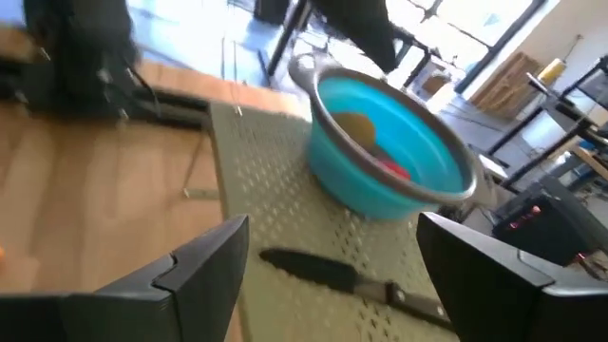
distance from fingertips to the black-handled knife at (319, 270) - 0.139 m
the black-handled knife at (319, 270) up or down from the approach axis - down
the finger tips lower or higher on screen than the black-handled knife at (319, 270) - higher
